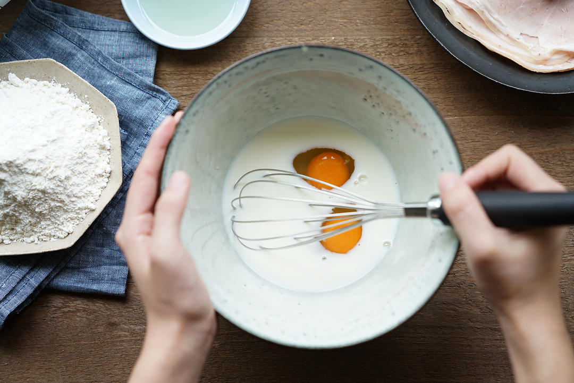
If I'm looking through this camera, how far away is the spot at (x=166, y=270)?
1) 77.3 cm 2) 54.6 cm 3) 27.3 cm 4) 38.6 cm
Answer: 4
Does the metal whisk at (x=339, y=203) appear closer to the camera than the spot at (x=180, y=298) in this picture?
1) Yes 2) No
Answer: 2
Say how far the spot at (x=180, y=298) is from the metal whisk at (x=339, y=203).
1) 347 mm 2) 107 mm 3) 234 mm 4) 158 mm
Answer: 4
